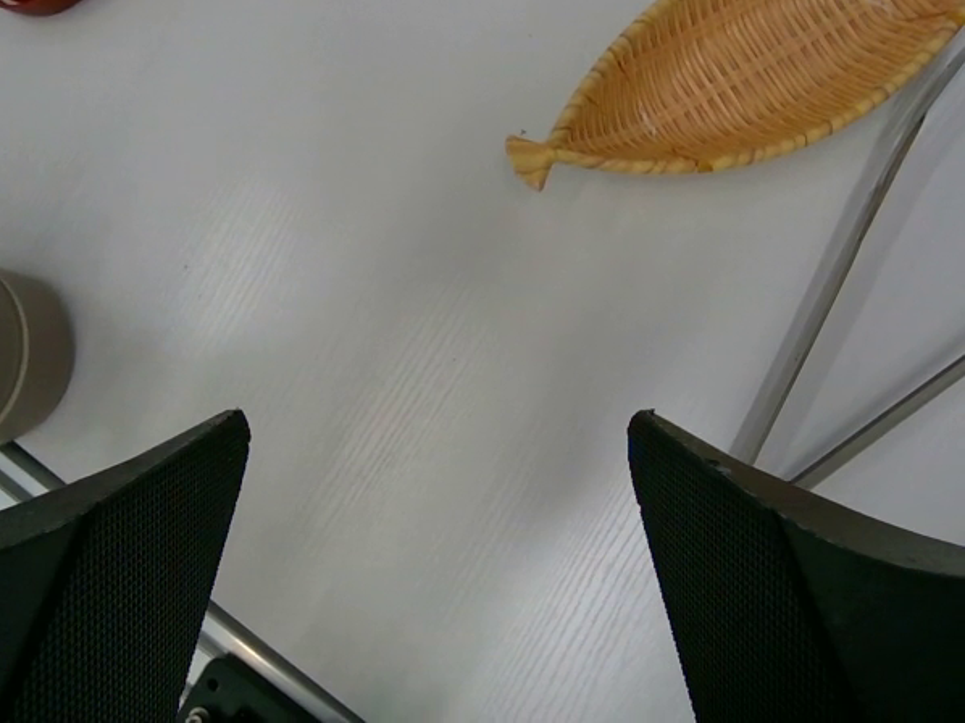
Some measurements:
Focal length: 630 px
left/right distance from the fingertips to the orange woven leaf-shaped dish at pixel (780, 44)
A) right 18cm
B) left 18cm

A)

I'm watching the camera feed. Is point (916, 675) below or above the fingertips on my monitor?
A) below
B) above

A)

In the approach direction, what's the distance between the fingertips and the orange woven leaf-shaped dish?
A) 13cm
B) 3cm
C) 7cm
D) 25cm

D)

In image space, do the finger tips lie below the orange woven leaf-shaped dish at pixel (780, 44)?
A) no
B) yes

B)

